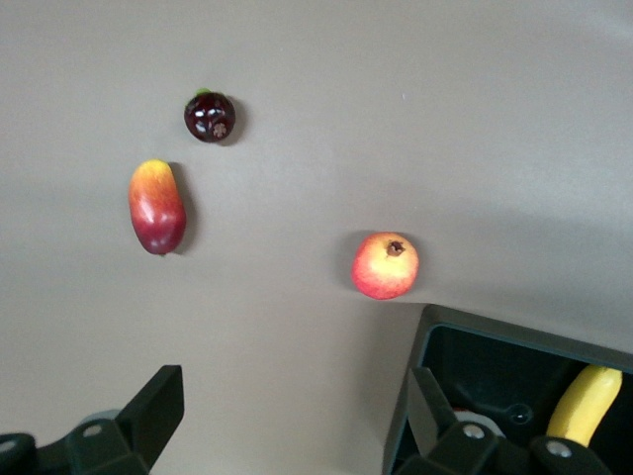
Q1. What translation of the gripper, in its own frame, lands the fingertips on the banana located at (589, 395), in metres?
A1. 0.318 to the right, 0.136 down and 0.258 forward

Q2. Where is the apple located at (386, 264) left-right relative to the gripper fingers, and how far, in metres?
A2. 0.082 to the right

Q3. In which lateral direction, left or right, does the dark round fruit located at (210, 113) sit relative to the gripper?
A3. left

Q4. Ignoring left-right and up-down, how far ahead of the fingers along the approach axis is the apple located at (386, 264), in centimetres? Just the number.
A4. 25.4

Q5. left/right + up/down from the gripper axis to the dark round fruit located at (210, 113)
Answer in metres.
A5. 0.119 to the left and 0.187 up

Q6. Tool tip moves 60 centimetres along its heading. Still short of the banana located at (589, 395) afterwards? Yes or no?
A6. No

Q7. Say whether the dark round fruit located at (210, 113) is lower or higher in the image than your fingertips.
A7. Higher

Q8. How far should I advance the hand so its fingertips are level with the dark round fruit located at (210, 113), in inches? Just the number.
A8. 11.9

